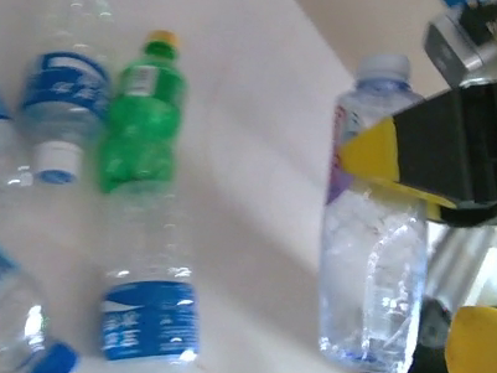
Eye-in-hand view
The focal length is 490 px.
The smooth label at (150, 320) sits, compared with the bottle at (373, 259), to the left in the photo.
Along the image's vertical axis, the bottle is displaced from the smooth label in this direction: up.
